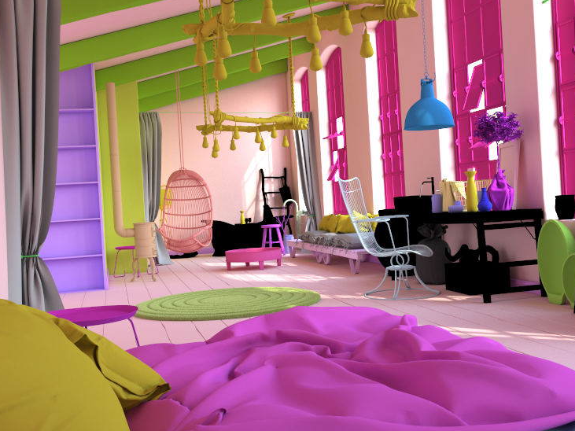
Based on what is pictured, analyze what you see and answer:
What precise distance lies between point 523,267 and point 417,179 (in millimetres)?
2535

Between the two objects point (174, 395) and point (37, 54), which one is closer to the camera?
point (174, 395)

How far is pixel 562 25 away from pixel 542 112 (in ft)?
2.63

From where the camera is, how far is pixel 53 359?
178 centimetres

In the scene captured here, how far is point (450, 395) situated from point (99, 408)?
1061mm

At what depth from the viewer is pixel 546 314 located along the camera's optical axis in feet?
18.0

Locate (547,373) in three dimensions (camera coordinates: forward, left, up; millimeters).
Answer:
(2323, -872, -530)

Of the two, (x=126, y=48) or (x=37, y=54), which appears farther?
(x=126, y=48)

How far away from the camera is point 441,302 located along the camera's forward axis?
6.41m

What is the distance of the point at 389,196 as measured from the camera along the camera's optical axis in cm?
1055

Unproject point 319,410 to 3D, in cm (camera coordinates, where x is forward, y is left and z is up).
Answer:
(212, -10, -59)

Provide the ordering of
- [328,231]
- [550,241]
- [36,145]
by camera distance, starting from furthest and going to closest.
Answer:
[328,231] > [550,241] > [36,145]

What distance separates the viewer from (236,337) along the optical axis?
10.2 feet

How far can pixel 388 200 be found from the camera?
10580 millimetres

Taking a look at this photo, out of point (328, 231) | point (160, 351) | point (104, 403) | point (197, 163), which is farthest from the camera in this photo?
point (197, 163)

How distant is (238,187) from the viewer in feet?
49.3

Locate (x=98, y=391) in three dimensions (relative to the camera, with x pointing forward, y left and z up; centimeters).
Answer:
(185, 49, -46)

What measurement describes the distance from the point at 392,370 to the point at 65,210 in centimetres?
756

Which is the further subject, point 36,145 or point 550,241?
point 550,241

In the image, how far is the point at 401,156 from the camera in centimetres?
1001

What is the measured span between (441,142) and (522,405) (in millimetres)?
6465

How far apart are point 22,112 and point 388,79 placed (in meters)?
6.74

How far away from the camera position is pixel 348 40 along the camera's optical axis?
11238mm
